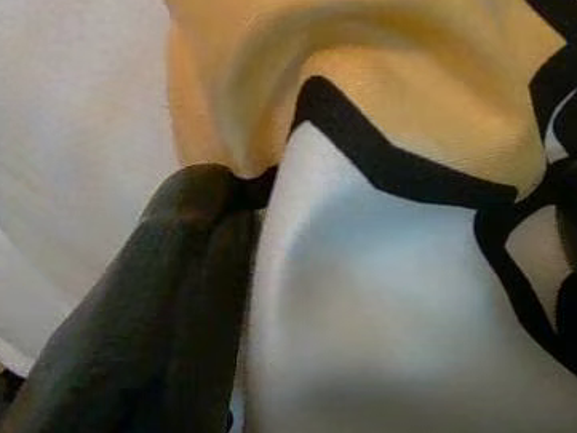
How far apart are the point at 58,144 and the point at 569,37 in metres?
0.095

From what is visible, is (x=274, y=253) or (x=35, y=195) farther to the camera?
(x=35, y=195)

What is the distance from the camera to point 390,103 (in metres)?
0.073

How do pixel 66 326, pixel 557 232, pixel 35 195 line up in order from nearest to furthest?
pixel 66 326 < pixel 557 232 < pixel 35 195

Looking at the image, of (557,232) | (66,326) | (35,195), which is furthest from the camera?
(35,195)

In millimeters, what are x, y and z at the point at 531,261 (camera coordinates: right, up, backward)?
(35, -7, -93)

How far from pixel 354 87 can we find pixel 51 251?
9.5 cm

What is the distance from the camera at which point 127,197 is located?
0.416 feet

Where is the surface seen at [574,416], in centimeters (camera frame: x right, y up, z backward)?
(3.9, -2.7, -8.7)

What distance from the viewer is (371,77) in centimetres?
7.3

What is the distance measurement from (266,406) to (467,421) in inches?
1.08

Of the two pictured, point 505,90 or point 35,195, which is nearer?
point 505,90

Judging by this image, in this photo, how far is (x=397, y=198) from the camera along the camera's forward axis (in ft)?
0.258

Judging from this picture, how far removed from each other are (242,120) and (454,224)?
0.031 meters

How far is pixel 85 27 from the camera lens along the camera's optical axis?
11.9cm

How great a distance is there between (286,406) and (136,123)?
0.060 metres

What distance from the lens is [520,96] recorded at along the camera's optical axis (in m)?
0.080

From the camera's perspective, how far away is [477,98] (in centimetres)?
7.6

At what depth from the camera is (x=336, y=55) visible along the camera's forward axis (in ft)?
0.243

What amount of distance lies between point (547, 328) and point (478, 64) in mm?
41

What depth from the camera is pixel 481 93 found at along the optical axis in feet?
0.251

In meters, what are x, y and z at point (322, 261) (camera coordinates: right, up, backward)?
(0.004, -0.005, -0.080)

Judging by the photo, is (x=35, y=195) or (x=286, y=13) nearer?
(x=286, y=13)
